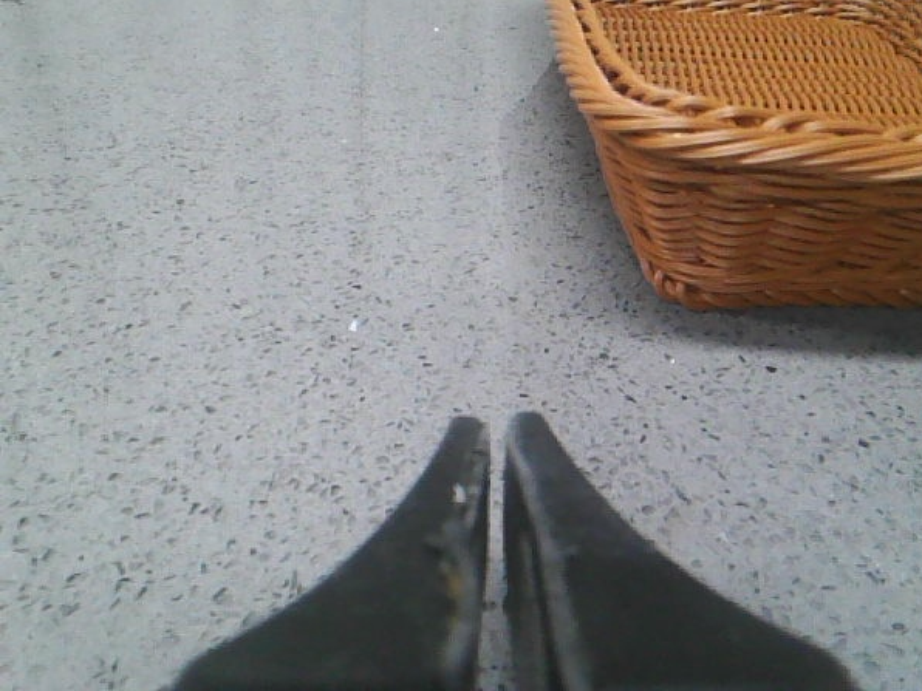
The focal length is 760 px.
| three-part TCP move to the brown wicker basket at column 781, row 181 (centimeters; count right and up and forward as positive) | [+6.6, +3.4, +7.2] |
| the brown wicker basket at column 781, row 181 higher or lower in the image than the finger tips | higher |
